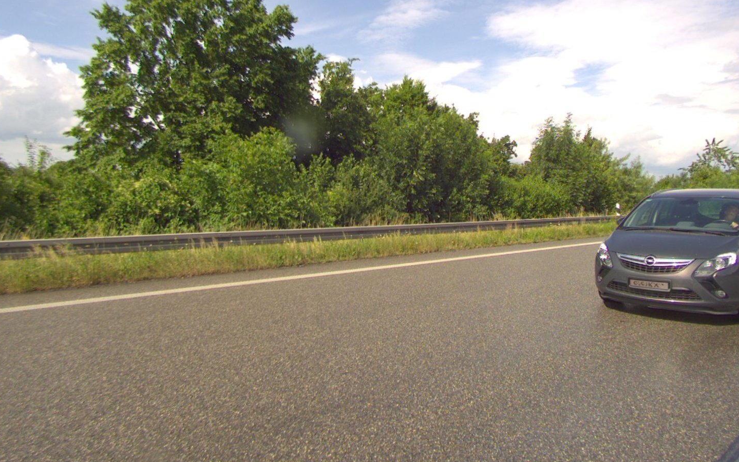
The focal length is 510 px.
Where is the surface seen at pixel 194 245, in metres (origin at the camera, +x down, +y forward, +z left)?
(0.28, 10.42, 3.60)

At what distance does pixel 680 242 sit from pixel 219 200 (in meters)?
11.2

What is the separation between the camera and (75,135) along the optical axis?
787 inches

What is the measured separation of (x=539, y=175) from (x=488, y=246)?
34.6 feet

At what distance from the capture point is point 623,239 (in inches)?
276

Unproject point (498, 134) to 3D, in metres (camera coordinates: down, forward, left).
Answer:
(-7.14, 39.10, -9.93)

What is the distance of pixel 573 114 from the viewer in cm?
2861

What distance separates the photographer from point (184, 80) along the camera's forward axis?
1882cm

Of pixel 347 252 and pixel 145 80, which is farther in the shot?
pixel 145 80

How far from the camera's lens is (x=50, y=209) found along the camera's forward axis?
1330 centimetres

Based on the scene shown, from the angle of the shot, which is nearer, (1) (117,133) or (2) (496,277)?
(2) (496,277)

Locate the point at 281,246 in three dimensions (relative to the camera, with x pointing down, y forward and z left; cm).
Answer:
(33, 1172, 202)

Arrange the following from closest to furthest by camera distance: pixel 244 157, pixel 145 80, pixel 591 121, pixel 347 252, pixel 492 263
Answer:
pixel 492 263 < pixel 347 252 < pixel 244 157 < pixel 145 80 < pixel 591 121

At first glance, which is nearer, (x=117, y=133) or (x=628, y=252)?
(x=628, y=252)

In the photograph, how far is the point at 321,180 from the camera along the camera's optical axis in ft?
60.1

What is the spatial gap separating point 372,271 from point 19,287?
6.01m

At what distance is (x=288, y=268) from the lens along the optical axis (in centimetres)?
1074

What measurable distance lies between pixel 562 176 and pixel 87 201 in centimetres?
2292

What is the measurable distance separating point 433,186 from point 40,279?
14.5 meters

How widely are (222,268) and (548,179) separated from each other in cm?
2258

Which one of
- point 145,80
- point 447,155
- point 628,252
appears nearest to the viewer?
point 628,252

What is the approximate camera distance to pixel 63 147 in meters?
19.5

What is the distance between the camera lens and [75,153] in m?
20.2
